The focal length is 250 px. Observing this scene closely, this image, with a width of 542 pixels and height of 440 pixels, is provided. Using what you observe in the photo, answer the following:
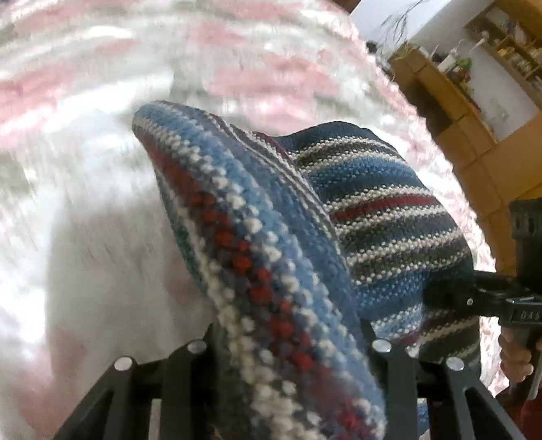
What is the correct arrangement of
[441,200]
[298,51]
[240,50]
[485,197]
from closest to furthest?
[240,50], [441,200], [298,51], [485,197]

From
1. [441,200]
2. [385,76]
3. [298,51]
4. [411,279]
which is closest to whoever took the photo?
[411,279]

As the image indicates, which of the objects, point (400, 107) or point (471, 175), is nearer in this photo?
point (400, 107)

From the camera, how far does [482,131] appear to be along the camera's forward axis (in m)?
1.175

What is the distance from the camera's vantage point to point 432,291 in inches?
5.27

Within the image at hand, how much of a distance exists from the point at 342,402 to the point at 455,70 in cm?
273.6

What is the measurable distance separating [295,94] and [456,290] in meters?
0.462

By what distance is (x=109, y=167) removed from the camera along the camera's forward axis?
225 mm

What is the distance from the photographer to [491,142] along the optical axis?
3.683 ft

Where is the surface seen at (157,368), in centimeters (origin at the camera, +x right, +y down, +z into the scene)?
(-4.1, 5.0, 7.0)

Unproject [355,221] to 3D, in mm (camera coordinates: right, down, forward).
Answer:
(52, 0, 150)

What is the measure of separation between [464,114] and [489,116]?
697mm

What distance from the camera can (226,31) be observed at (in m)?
0.500

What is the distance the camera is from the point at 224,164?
83mm

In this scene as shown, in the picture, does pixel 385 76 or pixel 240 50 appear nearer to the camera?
pixel 240 50

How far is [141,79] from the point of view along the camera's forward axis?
303 mm

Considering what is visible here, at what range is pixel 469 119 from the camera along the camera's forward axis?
4.086ft

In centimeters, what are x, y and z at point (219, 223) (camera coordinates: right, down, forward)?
(-1.5, 0.1, 7.3)

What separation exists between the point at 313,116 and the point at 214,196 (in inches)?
17.15

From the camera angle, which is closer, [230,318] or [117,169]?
[230,318]

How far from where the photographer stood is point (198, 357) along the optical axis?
0.071 meters

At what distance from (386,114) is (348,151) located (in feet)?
1.889

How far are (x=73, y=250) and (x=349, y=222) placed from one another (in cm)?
22.1
